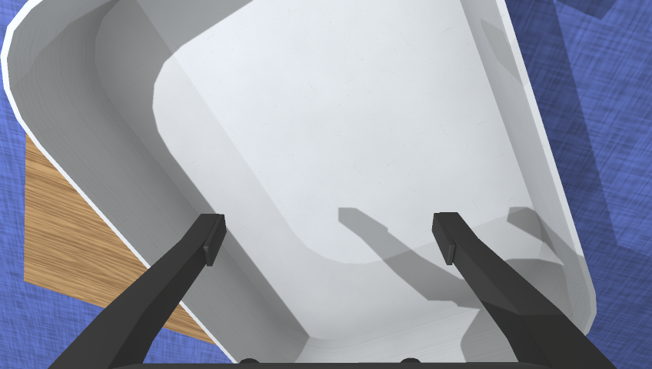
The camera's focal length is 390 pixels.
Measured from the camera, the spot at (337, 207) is 26 centimetres away.
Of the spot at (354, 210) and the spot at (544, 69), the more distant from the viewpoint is the spot at (354, 210).
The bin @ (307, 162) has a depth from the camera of 25 centimetres.
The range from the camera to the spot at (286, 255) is 29 centimetres.
